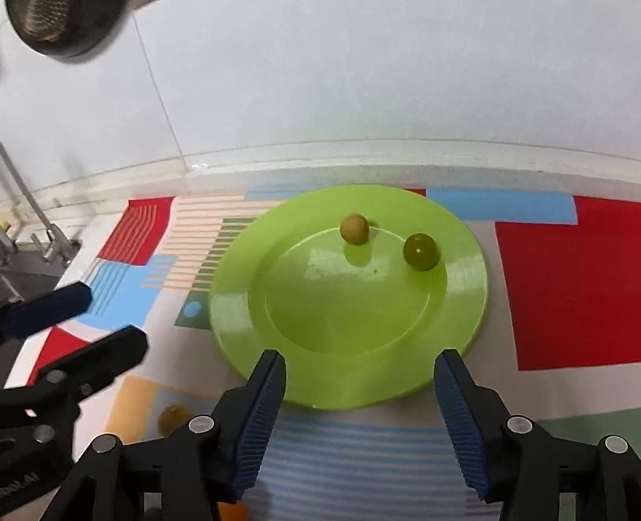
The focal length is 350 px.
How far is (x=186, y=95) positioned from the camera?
0.317 m

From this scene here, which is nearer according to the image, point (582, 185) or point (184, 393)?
point (184, 393)

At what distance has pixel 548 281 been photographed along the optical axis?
0.242m

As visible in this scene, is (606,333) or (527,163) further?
(527,163)

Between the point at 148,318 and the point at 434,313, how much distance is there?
25.1cm

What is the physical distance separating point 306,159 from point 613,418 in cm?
35.5

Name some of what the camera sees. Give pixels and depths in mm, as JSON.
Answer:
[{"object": "lime-green plate", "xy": [241, 327], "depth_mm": 254}, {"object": "white tiled wall", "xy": [411, 61], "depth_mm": 253}, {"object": "patterned cloth", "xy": [592, 282], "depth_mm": 229}]

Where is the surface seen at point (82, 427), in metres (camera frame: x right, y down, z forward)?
(-0.211, 0.140, 0.224)

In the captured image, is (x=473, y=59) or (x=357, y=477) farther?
(x=473, y=59)

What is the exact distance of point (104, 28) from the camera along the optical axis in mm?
249

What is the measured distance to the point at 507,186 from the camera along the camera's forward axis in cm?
30.1

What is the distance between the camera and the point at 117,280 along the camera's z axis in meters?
0.340

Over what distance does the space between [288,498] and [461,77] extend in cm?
34.2

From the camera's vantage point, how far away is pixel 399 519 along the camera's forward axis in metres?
0.155

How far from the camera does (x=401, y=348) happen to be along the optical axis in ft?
0.735

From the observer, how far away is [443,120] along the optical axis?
0.944ft

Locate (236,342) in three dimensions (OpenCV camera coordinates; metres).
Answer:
(-0.062, 0.059, 0.244)

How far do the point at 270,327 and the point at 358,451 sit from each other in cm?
11.3
